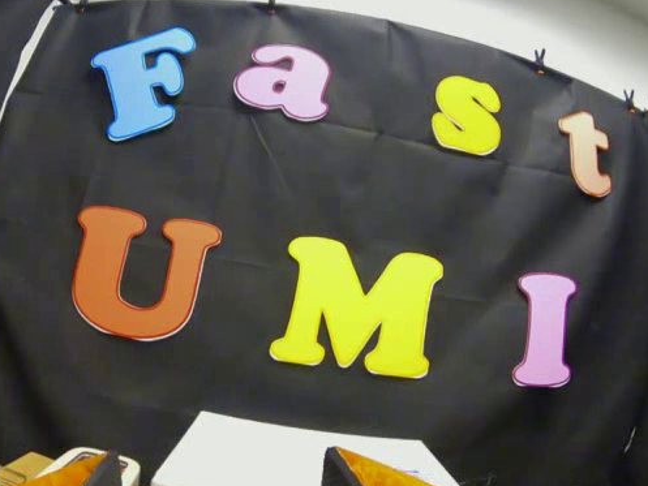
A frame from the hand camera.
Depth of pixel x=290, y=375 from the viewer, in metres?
Depth: 0.780 m.
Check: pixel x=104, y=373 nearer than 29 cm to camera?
no
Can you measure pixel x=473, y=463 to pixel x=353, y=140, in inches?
33.6 in
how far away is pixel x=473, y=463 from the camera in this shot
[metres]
0.770 m from the camera.
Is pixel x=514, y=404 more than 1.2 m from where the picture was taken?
no
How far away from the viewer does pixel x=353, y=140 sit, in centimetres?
Roughly 90.1 cm from the viewpoint.
